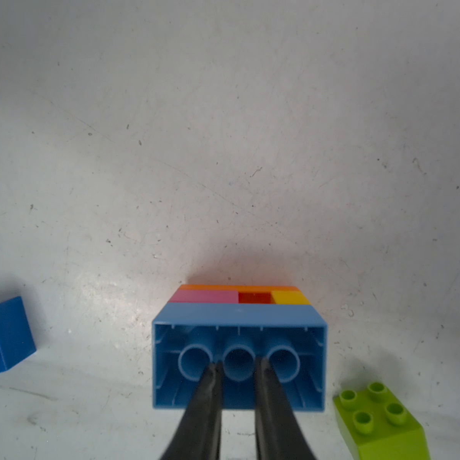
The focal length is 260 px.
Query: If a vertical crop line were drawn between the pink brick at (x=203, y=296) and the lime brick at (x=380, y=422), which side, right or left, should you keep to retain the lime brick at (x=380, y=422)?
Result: right
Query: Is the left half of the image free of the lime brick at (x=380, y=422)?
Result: yes
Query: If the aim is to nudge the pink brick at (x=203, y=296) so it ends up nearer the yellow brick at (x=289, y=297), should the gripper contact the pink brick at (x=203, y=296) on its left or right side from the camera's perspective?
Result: left
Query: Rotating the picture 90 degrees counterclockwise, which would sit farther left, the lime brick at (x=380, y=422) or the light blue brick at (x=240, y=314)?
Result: the light blue brick
